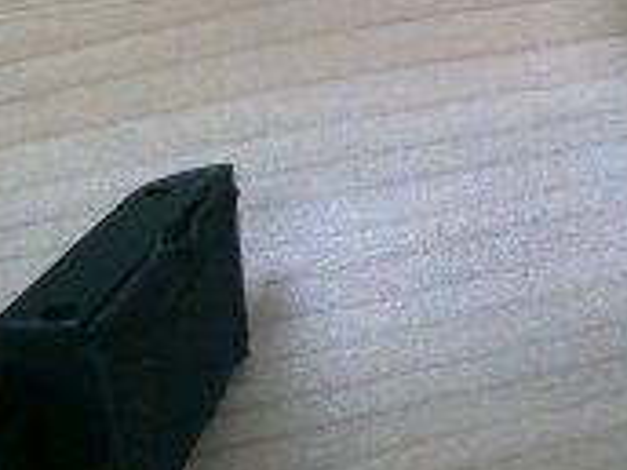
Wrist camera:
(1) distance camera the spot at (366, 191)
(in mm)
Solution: That's 114 mm.
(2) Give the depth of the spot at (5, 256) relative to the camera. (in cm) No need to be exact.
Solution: Somewhere near 12 cm.
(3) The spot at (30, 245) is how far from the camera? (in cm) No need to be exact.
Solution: 12 cm or so.
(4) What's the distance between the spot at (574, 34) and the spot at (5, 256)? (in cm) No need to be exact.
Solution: ~9 cm
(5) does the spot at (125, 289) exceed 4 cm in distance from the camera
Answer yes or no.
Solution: Yes
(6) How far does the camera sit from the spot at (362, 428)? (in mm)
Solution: Roughly 100 mm from the viewpoint.
